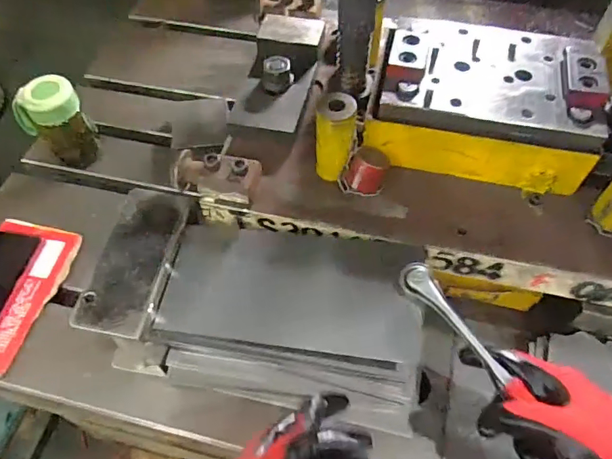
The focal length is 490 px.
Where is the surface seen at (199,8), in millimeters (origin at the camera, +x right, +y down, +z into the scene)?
(-220, -457, 1001)

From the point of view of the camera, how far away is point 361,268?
0.535 m

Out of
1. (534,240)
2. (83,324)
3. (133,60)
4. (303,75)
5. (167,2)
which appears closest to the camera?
(83,324)

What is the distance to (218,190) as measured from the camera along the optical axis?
51.9 cm

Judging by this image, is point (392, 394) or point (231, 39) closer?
point (392, 394)

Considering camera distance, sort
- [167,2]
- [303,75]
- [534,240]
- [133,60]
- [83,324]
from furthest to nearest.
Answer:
1. [167,2]
2. [133,60]
3. [303,75]
4. [534,240]
5. [83,324]

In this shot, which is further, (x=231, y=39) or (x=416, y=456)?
(x=231, y=39)

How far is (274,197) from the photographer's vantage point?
545 millimetres

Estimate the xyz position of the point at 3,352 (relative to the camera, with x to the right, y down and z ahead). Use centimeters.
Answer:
(-35.7, 14.5, 57.4)

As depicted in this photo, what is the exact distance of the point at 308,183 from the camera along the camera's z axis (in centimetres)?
54.6

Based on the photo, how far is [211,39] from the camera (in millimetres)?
944

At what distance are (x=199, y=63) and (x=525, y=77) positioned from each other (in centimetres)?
58.7

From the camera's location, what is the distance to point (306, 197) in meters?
0.545

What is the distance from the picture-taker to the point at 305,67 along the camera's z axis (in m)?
0.612

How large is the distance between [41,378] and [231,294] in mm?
253

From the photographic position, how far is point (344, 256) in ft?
1.744

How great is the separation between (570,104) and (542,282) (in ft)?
0.608

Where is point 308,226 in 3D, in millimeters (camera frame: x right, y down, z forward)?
(3, -3, 529)

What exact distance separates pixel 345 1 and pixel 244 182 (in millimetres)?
210

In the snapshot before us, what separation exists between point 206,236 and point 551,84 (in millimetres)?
401

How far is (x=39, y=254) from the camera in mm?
642

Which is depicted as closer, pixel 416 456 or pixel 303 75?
pixel 416 456

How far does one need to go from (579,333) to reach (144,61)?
0.804 metres
